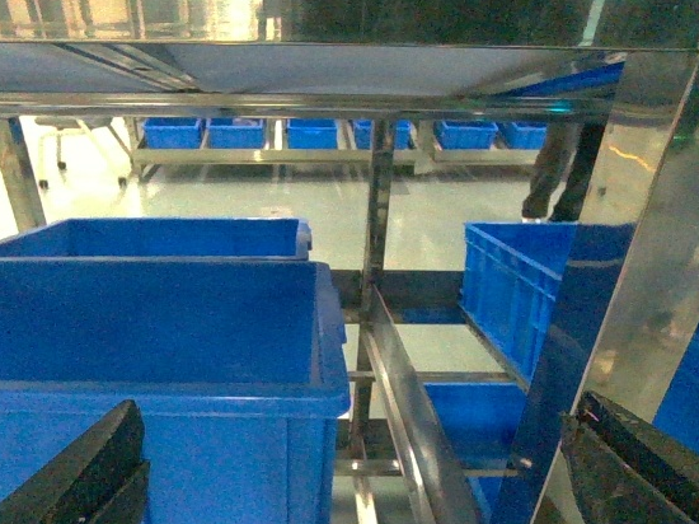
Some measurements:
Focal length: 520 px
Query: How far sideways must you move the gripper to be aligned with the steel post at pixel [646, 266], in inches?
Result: Approximately 4.4 inches to the right.
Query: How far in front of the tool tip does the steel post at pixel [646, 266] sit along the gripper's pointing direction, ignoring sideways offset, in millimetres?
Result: Around 89 millimetres to go.
